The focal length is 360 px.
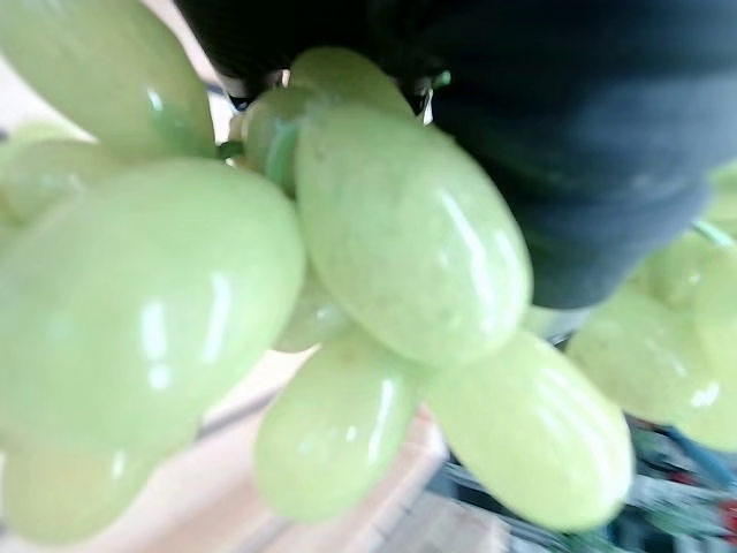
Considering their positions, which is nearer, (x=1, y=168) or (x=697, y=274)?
(x=1, y=168)

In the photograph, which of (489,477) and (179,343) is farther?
(489,477)

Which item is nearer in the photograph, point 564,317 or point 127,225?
point 127,225

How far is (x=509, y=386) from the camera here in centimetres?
6.3

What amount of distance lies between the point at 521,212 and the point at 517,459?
0.04 meters

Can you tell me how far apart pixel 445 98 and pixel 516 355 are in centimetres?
4.6

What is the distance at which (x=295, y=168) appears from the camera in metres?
0.06

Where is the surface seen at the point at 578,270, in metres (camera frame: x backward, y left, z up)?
(-0.065, -0.036, 0.005)

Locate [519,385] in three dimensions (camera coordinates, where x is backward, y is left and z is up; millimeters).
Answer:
(-63, -25, -15)

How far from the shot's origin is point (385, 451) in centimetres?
6.7

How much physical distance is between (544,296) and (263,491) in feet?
0.22

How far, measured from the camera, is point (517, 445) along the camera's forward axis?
2.48 inches

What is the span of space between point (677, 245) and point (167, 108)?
11.1 centimetres

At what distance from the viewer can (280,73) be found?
0.08 metres

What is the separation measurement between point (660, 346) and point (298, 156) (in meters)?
0.09

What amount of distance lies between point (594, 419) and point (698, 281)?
0.05 meters

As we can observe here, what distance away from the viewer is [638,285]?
3.55 inches

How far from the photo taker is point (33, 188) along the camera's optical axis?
5.8 cm

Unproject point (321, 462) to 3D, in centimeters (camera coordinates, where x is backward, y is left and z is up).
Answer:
(-6.5, 1.0, -3.0)

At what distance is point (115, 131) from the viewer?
0.06 meters

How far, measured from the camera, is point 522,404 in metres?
0.06
